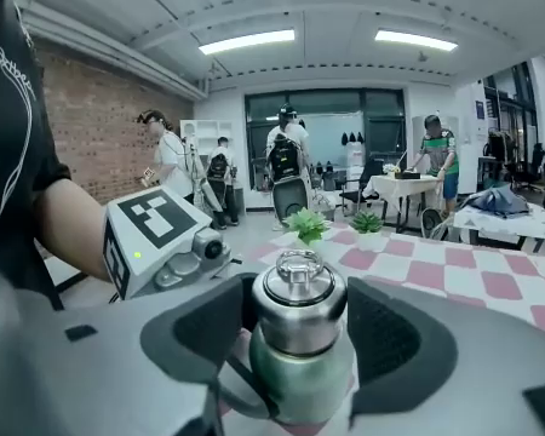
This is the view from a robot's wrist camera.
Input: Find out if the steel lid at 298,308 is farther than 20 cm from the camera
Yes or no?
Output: No
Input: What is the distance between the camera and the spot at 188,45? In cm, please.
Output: 187.6 cm
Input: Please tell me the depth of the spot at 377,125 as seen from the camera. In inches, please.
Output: 124.8 in
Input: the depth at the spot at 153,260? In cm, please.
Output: 11.8 cm
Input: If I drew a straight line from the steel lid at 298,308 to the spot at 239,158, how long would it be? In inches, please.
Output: 155.4 in
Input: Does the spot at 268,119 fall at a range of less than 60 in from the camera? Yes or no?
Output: No
